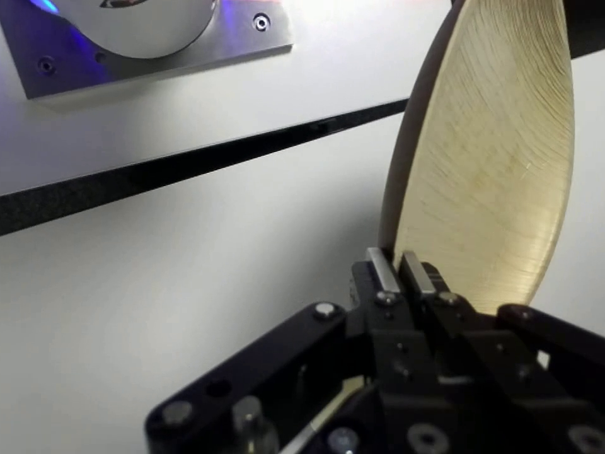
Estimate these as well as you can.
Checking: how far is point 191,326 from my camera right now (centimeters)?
49.1
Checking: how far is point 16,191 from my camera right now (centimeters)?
43.1
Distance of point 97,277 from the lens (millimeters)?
469
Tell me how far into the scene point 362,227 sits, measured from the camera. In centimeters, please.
49.5
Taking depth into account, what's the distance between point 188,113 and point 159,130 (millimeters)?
34
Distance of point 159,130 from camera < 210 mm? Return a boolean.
false
